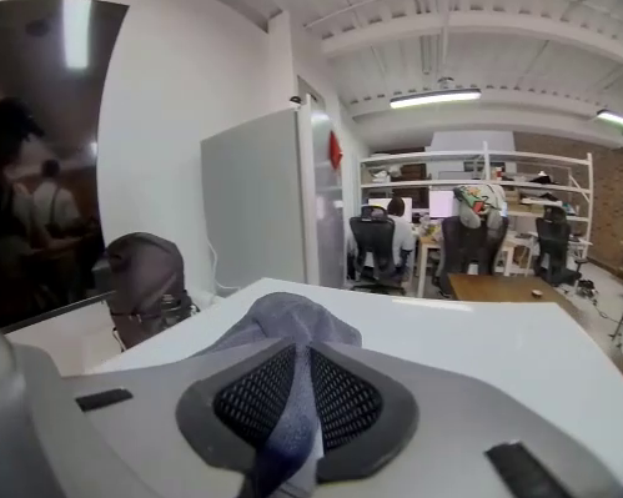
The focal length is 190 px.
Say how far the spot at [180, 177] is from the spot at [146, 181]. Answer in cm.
Approximately 15.5 centimeters.
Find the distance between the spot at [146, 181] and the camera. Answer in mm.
The camera is 569 millimeters from the spot at [146, 181].
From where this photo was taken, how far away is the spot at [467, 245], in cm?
It's roughly 121.5 centimeters from the lens.
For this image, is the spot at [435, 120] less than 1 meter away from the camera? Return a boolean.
false
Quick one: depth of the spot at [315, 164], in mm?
I'd estimate 590 millimeters.
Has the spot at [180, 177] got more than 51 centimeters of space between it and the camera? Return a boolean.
true
